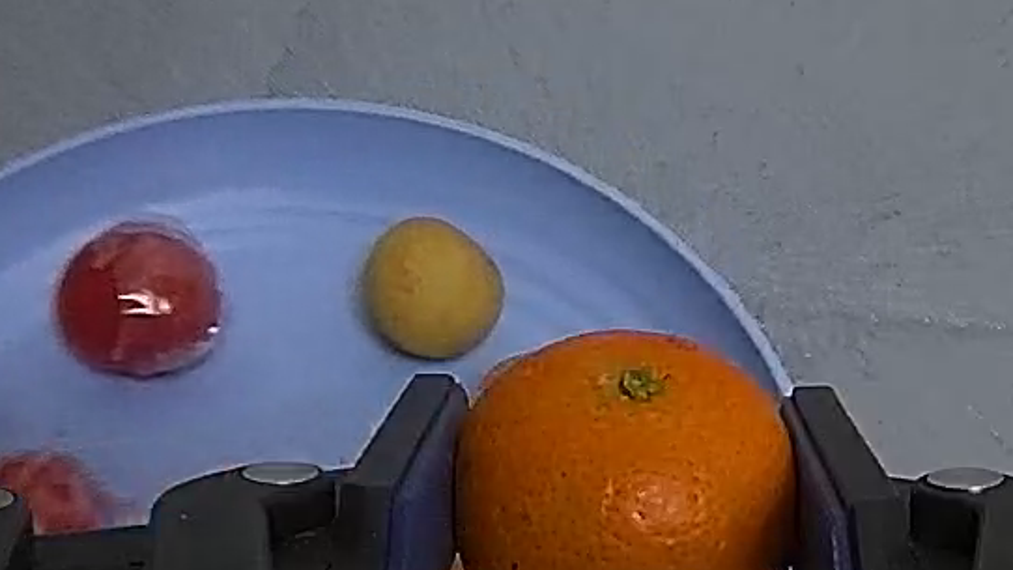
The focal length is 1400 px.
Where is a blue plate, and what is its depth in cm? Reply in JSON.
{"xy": [281, 187], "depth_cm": 29.1}
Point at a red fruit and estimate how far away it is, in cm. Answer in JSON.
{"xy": [135, 288], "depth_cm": 25.3}
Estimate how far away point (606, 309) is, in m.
0.272
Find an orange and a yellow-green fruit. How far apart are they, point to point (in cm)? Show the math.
Orange: pixel (623, 473), depth ≈ 11.6 cm
Yellow-green fruit: pixel (427, 288), depth ≈ 26.6 cm
Difference in the image plane ≈ 3.9 cm
Depth difference = 26.6 - 11.6 = 15.0 cm
Total distance = √(difference in the image plane² + depth difference²) = √(3.9² + 15.0²) = 15.5 cm
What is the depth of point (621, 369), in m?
0.125
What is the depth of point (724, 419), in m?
0.121
